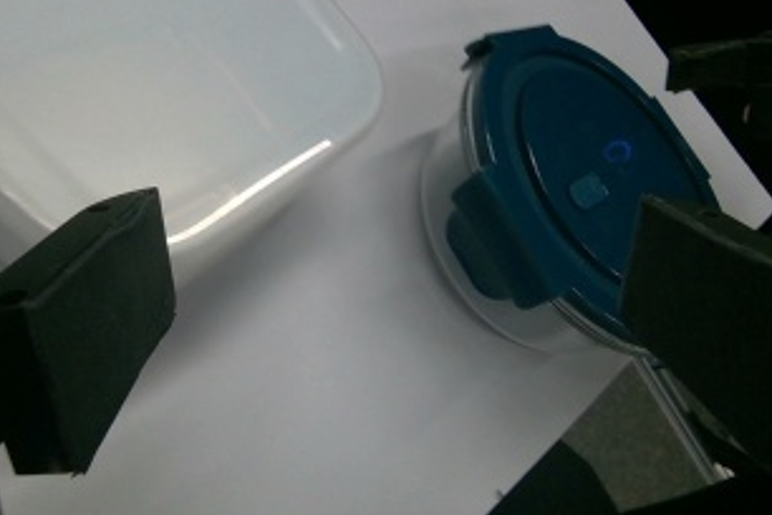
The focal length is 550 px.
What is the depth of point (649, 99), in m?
0.268
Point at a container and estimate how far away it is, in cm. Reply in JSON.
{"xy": [558, 145], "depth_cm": 21.3}
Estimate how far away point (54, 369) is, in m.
0.066
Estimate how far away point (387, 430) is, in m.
0.205
